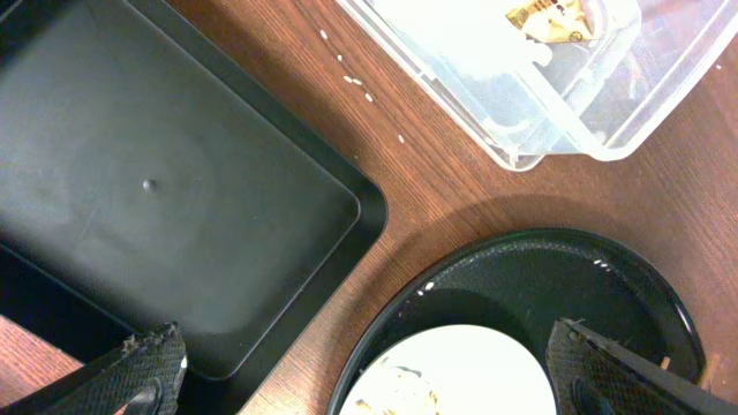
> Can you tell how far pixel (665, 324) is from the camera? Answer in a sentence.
Along the camera's viewing axis, pixel (665, 324) is 13.4 inches out.
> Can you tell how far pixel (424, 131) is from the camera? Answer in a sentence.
Along the camera's viewing axis, pixel (424, 131) is 11.5 inches out.
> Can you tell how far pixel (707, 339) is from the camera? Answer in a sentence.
Along the camera's viewing axis, pixel (707, 339) is 14.7 inches out.
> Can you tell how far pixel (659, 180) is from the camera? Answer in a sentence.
Along the camera's viewing axis, pixel (659, 180) is 13.8 inches out.
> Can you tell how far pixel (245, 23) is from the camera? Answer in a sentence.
Along the camera's viewing axis, pixel (245, 23) is 10.2 inches out.
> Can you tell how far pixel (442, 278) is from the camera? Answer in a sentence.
Along the camera's viewing axis, pixel (442, 278) is 11.7 inches out.
